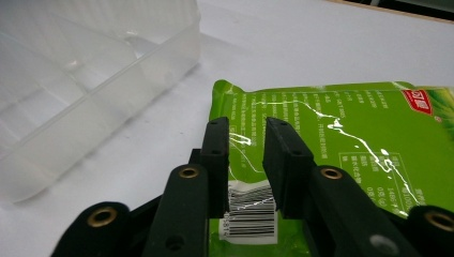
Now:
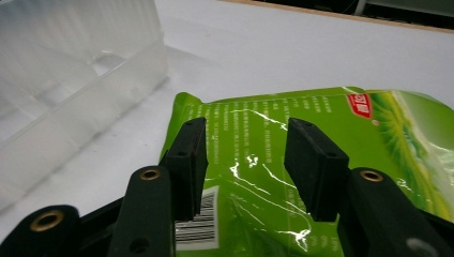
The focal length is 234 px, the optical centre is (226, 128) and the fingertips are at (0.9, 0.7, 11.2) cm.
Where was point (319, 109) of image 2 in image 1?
[375, 104]
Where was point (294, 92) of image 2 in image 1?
[344, 85]
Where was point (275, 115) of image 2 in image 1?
[328, 108]
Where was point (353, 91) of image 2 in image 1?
[405, 87]
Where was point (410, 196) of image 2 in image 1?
out of view
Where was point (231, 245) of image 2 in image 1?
[293, 241]
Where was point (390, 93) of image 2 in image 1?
[447, 90]
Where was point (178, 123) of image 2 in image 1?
[218, 112]
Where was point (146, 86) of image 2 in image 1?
[179, 71]
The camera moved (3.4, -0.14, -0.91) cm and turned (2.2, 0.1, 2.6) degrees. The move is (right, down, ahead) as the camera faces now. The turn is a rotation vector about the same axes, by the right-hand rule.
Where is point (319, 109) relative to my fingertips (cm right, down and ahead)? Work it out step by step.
Match in image 1: (375, 104)
Lens distortion: small
Without the rotation = (375, 104) rotated by (-2.2, -0.1, -2.6) degrees = (373, 106)
Disparity in x = 373 - 319 = 54 px
Pixels from centre = 373 - 226 = 147 px
Depth = (focal length * move right - pixels from centre * move ahead) / disparity = (234 * 3.4 - 147 * (-0.91)) / 54 = (795.6 - (-133.77)) / 54 = 929.37 / 54 = 17.2 cm
Right of the camera = (x - centre x) * depth / focal length = (319 - 226) * 17.2 / 234 = 6.8 cm
Down from the camera = (y - centre y) * depth / focal length = (109 - 128) * 17.2 / 234 = -1.4 cm
From the fingertips = (right, down, depth) - fingertips = (6.8, -1.4, 17.2) - (0.9, 0.7, 11.2) = (5.9, -2.1, 6.0) cm
Would closing now pinch that exact spot? no
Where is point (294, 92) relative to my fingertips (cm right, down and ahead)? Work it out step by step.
Match in image 1: (344, 85)
Lens distortion: small
Without the rotation = (344, 85) rotated by (-2.2, -0.1, -2.6) degrees = (341, 89)
Disparity in x = 341 - 294 = 47 px
Pixels from centre = 341 - 226 = 115 px
Depth = (focal length * move right - pixels from centre * move ahead) / disparity = (234 * 3.4 - 115 * (-0.91)) / 47 = (795.6 - (-104.65)) / 47 = 900.25 / 47 = 19.2 cm
Right of the camera = (x - centre x) * depth / focal length = (294 - 226) * 19.2 / 234 = 5.6 cm
Down from the camera = (y - centre y) * depth / focal length = (92 - 128) * 19.2 / 234 = -3.0 cm
From the fingertips = (right, down, depth) - fingertips = (5.6, -3.0, 19.2) - (0.9, 0.7, 11.2) = (4.7, -3.7, 8.0) cm
Would closing now pinch that exact spot? no
